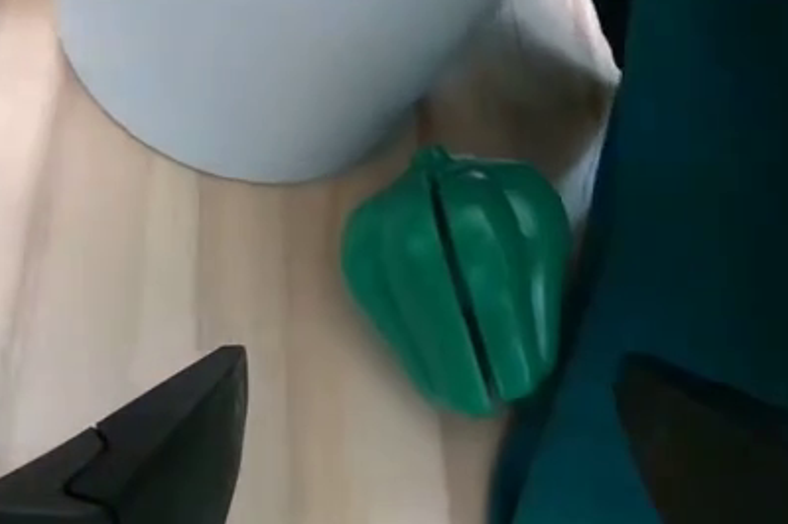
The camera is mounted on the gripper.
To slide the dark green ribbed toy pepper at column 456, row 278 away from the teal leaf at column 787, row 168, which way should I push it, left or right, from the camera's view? left
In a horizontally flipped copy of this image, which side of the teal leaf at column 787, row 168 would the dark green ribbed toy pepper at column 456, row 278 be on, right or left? right
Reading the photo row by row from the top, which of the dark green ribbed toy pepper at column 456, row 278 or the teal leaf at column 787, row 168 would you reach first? the teal leaf
